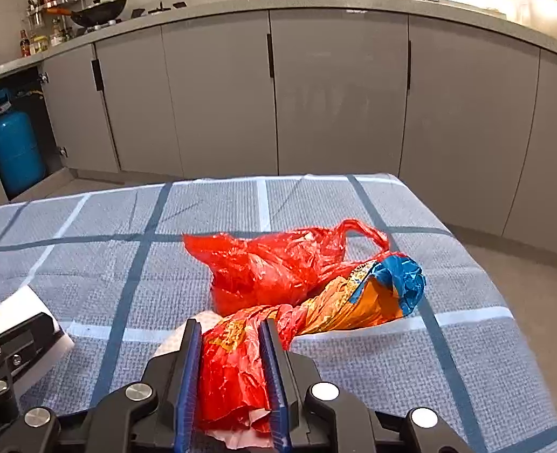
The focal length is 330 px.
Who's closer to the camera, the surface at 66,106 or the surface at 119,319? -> The surface at 119,319.
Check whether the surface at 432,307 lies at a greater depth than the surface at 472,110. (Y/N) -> N.
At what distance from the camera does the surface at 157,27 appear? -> About 101.9 centimeters.
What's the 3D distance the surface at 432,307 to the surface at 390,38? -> About 88.1 centimeters.
